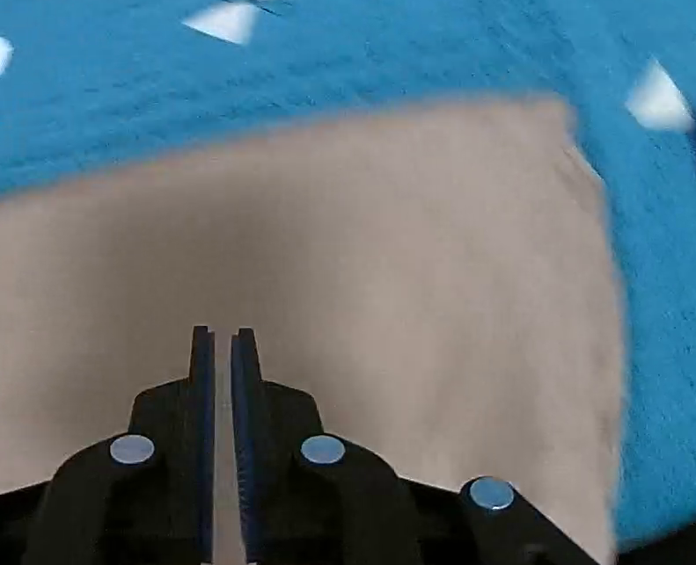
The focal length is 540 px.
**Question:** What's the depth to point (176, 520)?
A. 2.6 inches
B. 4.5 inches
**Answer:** A

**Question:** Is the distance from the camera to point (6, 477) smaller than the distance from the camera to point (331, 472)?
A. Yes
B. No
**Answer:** B

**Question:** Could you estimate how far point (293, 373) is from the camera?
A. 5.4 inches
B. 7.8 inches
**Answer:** B

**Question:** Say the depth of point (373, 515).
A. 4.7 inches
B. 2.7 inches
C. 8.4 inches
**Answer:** B

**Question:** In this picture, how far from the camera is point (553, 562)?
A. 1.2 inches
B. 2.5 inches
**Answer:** B

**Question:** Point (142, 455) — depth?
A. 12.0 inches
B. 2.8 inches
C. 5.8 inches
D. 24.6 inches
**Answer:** B

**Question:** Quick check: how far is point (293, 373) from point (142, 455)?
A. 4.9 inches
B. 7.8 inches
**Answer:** A

